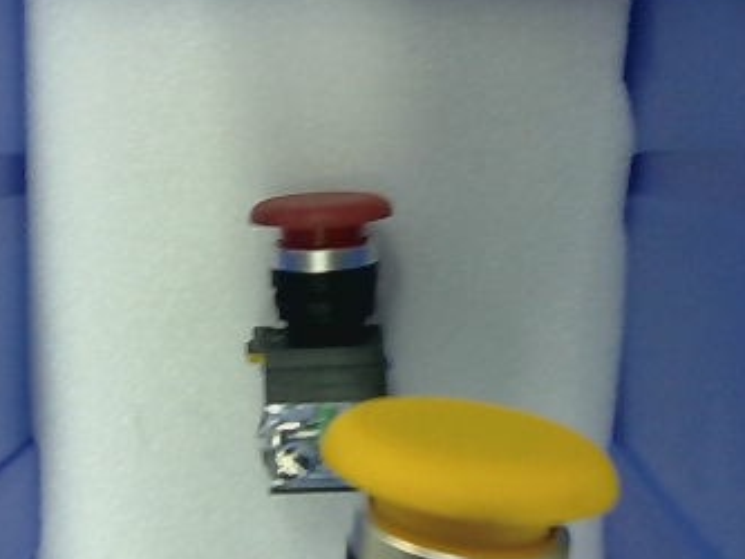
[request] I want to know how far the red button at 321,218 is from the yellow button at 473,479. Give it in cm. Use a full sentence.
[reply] A straight line from the red button at 321,218 to the yellow button at 473,479 would be 13.2 cm long.
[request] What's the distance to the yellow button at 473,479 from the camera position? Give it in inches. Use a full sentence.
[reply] In this image, the depth of the yellow button at 473,479 is roughly 5.5 in.
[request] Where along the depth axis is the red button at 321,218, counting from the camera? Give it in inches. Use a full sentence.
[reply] Looking through the camera, the red button at 321,218 is about 10.3 in away.
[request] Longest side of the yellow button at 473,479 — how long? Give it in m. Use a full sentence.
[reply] The overall length of the yellow button at 473,479 works out to 0.042 m.
